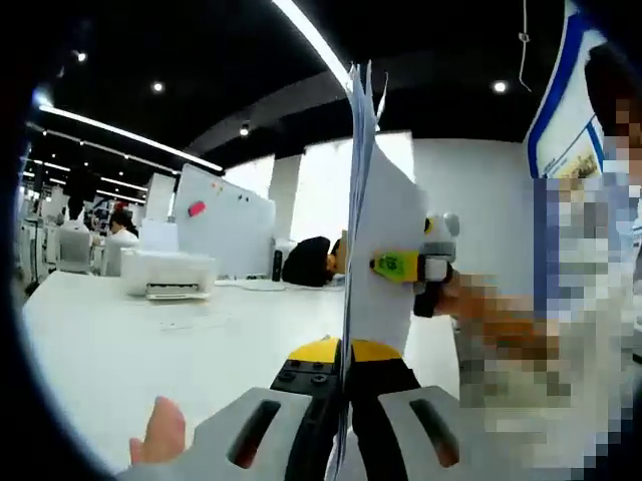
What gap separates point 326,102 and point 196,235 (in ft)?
7.91

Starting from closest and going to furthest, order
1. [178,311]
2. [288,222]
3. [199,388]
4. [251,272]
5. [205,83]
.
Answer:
[199,388]
[178,311]
[251,272]
[205,83]
[288,222]

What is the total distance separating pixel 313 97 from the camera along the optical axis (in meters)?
2.31

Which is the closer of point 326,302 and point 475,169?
point 326,302

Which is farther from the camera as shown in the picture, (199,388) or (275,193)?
(275,193)

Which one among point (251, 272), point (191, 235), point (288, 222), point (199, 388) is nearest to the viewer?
point (199, 388)

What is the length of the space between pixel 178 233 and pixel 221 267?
1.255 ft

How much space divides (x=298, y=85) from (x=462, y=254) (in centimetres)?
282.1

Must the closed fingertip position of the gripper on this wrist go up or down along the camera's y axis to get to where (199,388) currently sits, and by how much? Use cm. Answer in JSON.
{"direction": "down", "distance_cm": 16.5}

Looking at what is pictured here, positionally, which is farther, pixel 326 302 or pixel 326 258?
pixel 326 258

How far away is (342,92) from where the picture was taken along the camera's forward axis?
86.68 inches

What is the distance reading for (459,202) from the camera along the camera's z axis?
85.28 inches

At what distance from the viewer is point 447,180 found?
2.27 m

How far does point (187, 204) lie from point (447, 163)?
2.73 m

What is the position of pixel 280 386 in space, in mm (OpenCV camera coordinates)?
(-22, 55, 66)

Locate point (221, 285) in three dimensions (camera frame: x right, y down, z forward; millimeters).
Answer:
(-603, 216, 968)

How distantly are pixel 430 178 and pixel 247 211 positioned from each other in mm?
2133

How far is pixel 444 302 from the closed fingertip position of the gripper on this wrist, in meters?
0.22

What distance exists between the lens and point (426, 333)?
0.61m

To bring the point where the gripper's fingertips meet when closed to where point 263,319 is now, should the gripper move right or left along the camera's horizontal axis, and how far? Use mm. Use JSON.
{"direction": "left", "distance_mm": 228}

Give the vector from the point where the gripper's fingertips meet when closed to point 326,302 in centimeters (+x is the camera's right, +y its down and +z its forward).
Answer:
(-5.0, 23.2, 86.9)

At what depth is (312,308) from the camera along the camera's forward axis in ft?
2.75

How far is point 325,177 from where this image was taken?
320.3cm

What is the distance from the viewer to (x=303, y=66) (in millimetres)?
1778

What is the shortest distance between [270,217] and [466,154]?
96.36 inches

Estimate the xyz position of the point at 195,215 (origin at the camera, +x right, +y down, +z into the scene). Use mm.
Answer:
(-807, -155, 1000)

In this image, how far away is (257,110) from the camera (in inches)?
98.56
